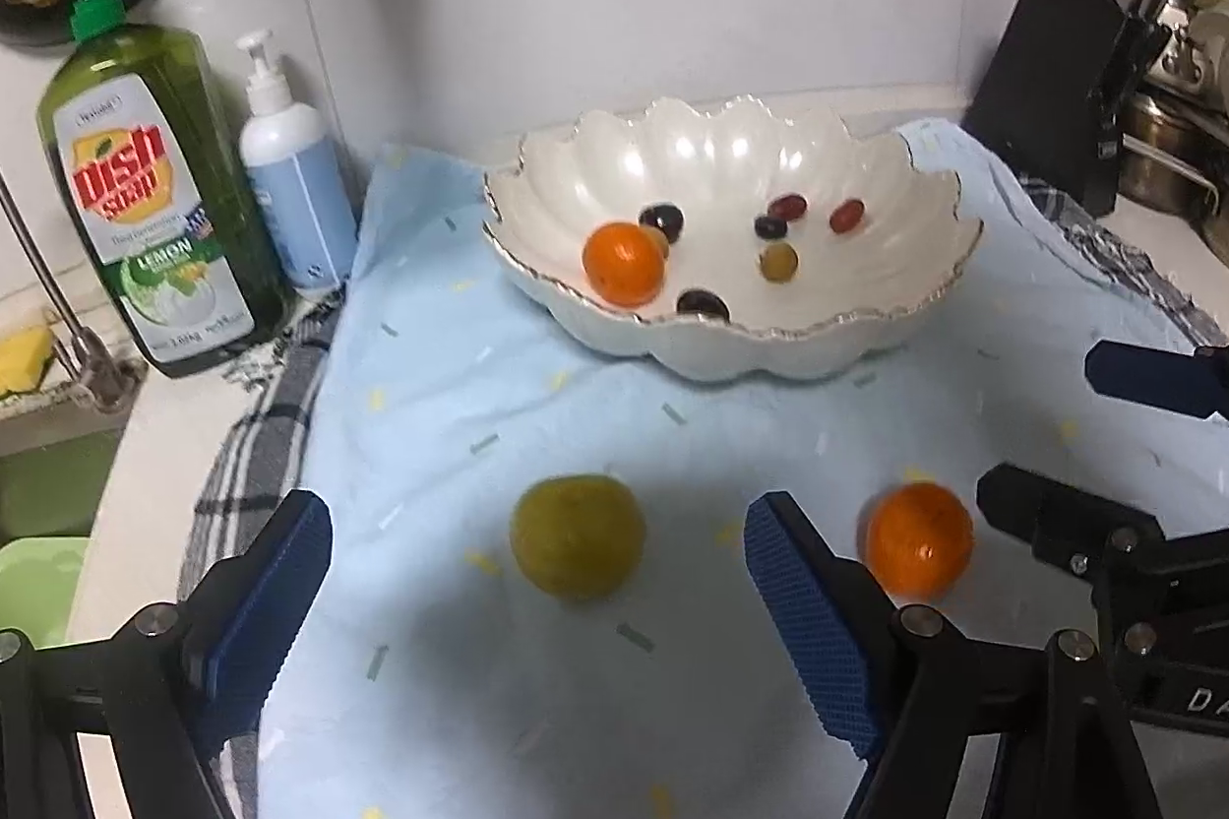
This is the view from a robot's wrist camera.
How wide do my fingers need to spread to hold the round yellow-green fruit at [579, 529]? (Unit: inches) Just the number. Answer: 1.8
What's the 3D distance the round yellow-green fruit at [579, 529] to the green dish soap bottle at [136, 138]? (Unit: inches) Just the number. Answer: 11.6
